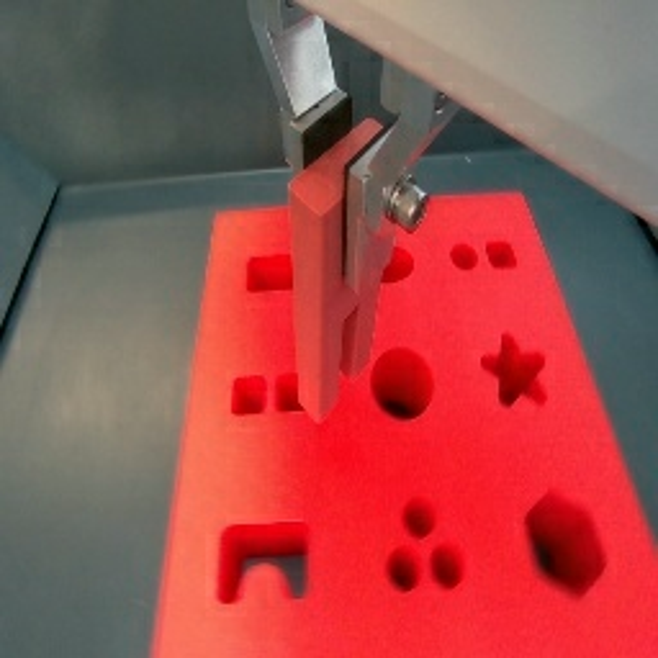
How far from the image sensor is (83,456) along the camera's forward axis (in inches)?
10.51

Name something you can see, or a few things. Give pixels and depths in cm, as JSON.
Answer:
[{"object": "block", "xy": [579, 631], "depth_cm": 17.1}, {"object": "peg", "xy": [322, 312], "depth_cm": 14.6}]

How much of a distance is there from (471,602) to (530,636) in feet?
0.082

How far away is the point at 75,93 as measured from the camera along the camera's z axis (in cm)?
34.5

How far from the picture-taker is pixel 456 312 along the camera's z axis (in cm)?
24.8

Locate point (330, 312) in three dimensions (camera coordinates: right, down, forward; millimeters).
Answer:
(3, -5, 149)

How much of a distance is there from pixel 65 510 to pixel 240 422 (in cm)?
13.0

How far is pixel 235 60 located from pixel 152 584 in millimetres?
308

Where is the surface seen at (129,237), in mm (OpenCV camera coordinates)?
(-172, -61, 358)

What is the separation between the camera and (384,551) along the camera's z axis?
0.617 ft

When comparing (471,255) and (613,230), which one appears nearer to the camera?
(471,255)

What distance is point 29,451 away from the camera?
10.61 inches

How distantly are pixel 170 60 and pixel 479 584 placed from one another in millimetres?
364

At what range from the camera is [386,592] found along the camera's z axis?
180 millimetres

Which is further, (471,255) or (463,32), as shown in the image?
(471,255)

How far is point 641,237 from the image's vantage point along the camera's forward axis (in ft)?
1.114

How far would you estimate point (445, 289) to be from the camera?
25.6 cm

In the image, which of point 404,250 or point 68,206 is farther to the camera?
point 68,206
